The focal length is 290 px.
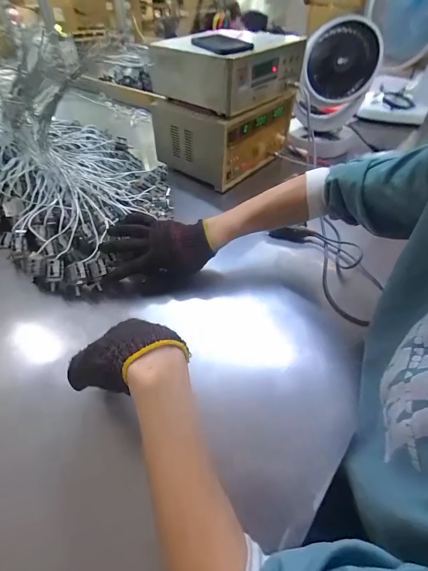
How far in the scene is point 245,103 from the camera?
61.6cm

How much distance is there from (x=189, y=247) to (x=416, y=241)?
1.026 feet

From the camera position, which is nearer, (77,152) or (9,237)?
(9,237)

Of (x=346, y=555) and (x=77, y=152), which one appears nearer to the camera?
(x=346, y=555)

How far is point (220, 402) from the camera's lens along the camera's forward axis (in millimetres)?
726

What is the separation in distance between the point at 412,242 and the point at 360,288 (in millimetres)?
291

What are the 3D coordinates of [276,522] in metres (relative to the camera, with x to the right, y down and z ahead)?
(0.113, 0.442, 0.615)

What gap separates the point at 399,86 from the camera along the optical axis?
1.245 m

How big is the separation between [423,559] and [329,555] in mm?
58

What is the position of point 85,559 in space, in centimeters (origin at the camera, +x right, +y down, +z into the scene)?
(-16.1, 33.0, 37.9)

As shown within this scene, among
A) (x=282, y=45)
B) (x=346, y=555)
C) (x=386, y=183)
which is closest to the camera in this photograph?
(x=346, y=555)

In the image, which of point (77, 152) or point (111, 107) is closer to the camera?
point (77, 152)

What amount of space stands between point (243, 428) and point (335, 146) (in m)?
0.826

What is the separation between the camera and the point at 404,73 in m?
1.238

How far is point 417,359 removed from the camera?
287 mm

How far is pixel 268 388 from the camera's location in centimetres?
74.3

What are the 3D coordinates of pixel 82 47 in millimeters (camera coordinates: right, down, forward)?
(-895, -1625, 1732)

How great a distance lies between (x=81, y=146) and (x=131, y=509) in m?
0.784

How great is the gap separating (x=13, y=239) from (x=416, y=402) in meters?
0.637

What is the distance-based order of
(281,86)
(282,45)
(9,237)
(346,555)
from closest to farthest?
1. (346,555)
2. (9,237)
3. (282,45)
4. (281,86)

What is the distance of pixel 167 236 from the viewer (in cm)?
49.3

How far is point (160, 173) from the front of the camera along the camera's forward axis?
0.704 metres

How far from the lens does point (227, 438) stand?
2.292ft
